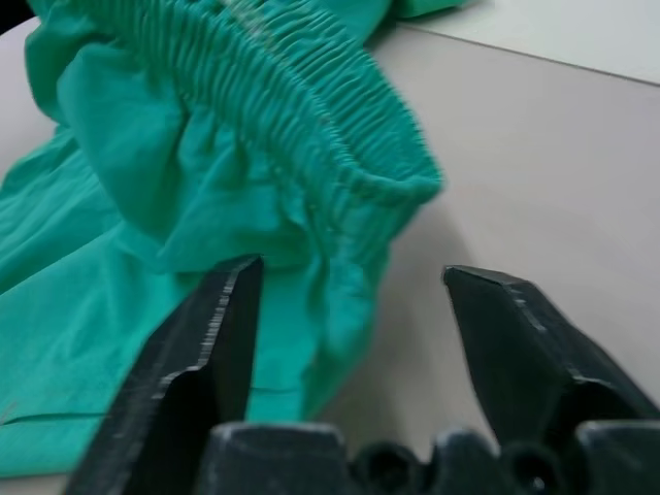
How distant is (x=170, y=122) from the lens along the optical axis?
13.6 centimetres

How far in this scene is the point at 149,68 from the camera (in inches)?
5.26

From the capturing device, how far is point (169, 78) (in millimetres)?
131

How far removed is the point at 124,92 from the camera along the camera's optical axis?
0.139 m

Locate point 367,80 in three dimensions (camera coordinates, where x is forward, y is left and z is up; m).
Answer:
(0.113, -0.011, 0.045)

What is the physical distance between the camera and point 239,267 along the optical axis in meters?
0.082

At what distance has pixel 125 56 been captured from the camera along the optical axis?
135mm

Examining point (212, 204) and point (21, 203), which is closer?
point (212, 204)

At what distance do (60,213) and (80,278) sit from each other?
5.4 cm

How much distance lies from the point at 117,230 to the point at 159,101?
0.283ft

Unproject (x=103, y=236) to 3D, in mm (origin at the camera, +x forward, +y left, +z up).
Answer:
(200, 111, 3)

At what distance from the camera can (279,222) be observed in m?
0.127

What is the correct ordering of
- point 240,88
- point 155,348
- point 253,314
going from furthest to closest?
1. point 240,88
2. point 253,314
3. point 155,348

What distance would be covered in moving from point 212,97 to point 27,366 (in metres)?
0.142

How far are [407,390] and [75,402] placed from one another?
12.7 cm

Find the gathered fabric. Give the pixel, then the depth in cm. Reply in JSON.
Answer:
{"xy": [310, 155], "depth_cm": 10.4}

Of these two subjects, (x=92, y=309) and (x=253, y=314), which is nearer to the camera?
(x=253, y=314)

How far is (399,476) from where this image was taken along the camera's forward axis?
5.9 cm
